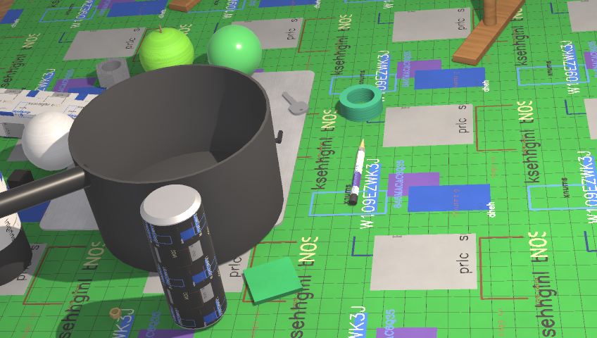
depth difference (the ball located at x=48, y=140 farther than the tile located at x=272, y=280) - 14.9 centimeters
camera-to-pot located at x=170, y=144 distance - 113.4 centimeters
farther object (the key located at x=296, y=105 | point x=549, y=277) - The key located at x=296, y=105
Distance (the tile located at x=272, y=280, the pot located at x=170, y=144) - 24.3 centimeters
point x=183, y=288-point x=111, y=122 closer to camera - Point x=183, y=288
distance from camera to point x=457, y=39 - 126.9 centimeters
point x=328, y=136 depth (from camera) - 114.4 centimeters
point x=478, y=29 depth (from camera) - 125.9 centimeters
